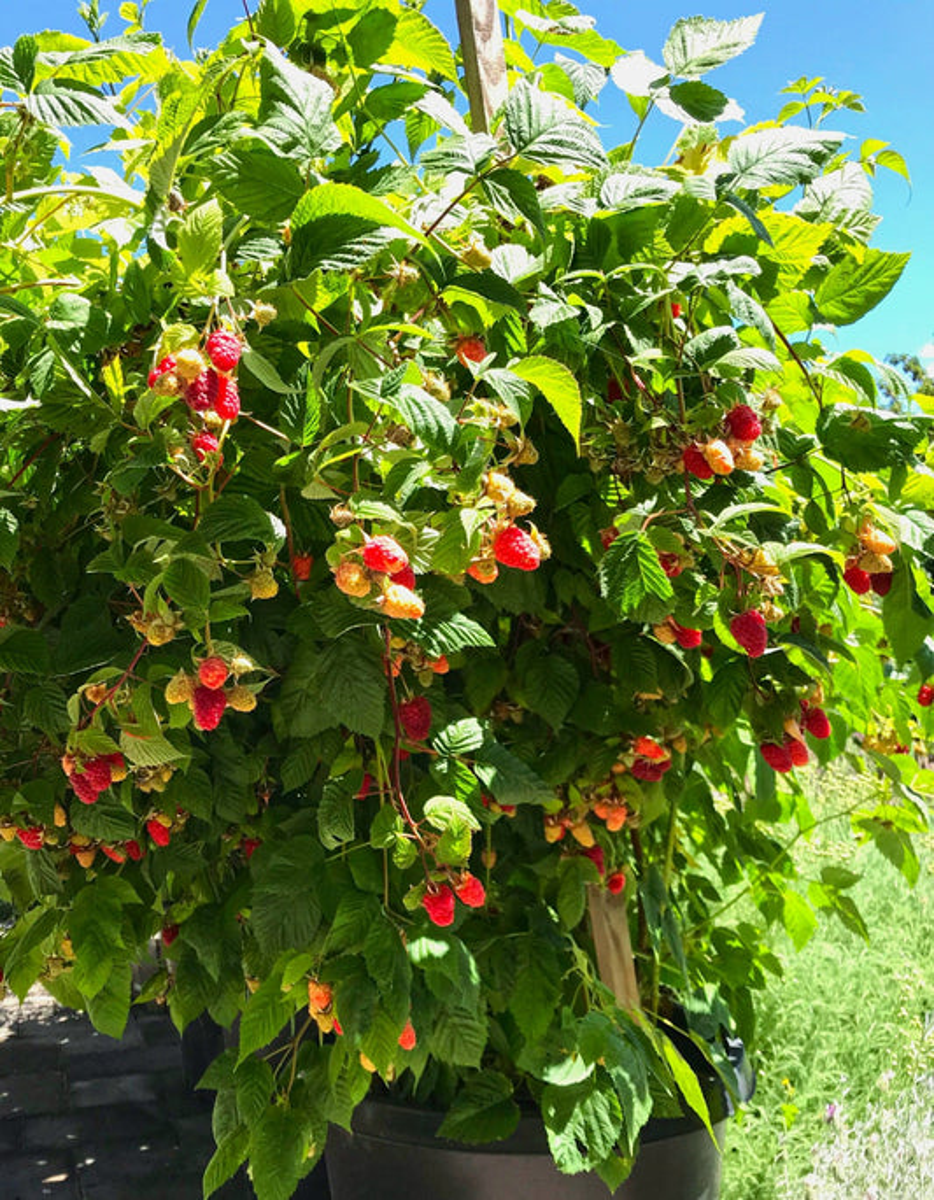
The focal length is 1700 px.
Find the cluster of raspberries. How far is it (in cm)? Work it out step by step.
Pixel: (204, 384)
Edges: (202, 461), (216, 330)
Size in pixels = √((216 - 202)² + (461 - 330)²) = 132 px
True size ≈ 7.6 cm
Depth = focal length · true size / size in pixels = 1700 · 7.6 / 132 = 97.9 cm
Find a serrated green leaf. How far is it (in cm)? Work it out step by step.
Pixel: (707, 42)
Edges: (663, 56), (761, 23)
Size in pixels = √((761 - 663)² + (56 - 23)²) = 103 px
True size ≈ 7.3 cm
Depth = focal length · true size / size in pixels = 1700 · 7.3 / 103 = 120.5 cm
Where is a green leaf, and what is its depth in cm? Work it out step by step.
Pixel: (295, 111)
Edges: (268, 42), (314, 160)
Size in pixels = √((314 - 268)² + (160 - 42)²) = 127 px
True size ≈ 7.7 cm
Depth = focal length · true size / size in pixels = 1700 · 7.7 / 127 = 103.1 cm
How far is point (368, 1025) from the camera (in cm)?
117.9
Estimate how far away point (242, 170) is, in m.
1.04
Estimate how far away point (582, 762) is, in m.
1.50
